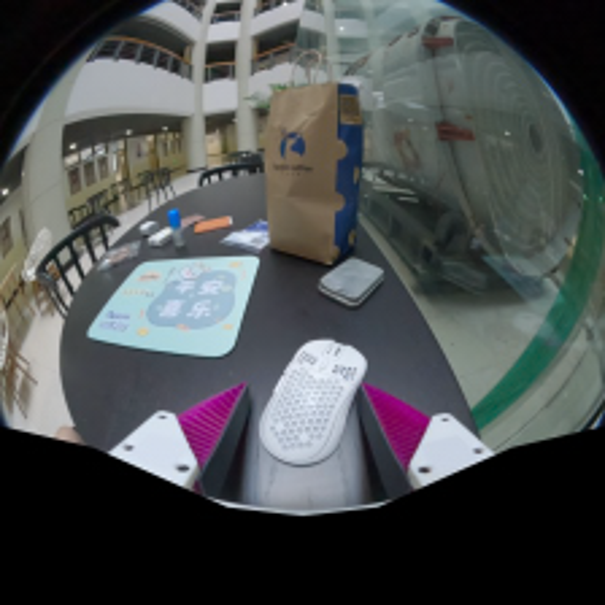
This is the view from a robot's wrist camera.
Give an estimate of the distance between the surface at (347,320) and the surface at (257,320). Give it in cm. 11.0 centimetres
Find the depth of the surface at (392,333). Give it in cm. 26.8 centimetres
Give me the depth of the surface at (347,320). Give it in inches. 11.3 inches
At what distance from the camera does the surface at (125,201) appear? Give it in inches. 185.8 inches
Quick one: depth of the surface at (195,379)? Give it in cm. 21.7 centimetres
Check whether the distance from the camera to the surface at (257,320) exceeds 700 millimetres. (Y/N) N
